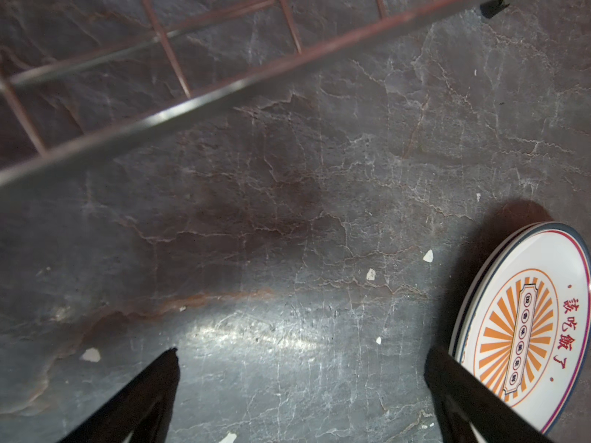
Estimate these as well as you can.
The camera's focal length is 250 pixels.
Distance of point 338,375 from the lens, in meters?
0.15 meters
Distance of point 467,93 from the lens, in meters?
0.16 meters
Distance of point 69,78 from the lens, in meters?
0.10 meters
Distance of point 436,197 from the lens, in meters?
0.17 meters
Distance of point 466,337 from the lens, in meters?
0.16 meters
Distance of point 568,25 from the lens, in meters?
0.19 meters
